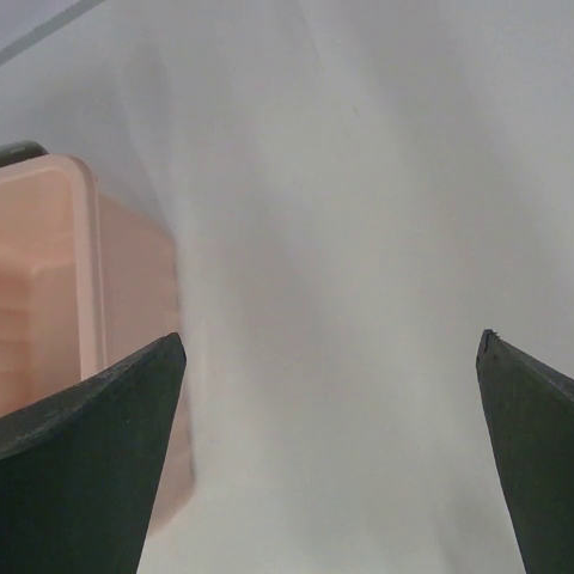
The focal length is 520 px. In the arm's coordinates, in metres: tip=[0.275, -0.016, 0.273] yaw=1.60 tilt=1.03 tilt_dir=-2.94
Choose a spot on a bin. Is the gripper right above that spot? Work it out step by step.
Bin: at (53, 256)
Spot straight below the gripper: (425, 346)
Gap right in the picture ~ -0.356 m
Gap up in the picture ~ 0.084 m
Picture right, in the arm's axes = (cos(yaw), sin(yaw)) = (cos(1.60), sin(1.60)) = (-0.029, 1.000)
Picture up, in the arm's axes = (-sin(yaw), cos(yaw)) = (-1.000, -0.029)
Move = gap right * picture right + gap up * picture up = -0.356 * (-0.029, 1.000) + 0.084 * (-1.000, -0.029) = (-0.074, -0.358) m
Goal = tip + move = (0.275, -0.016) + (-0.074, -0.358) = (0.201, -0.374) m
Length of the move = sqrt((-0.074)**2 + (-0.358)**2) = 0.366 m
Lined up (within 0.02 m)? 0.366 >= 0.02, so no
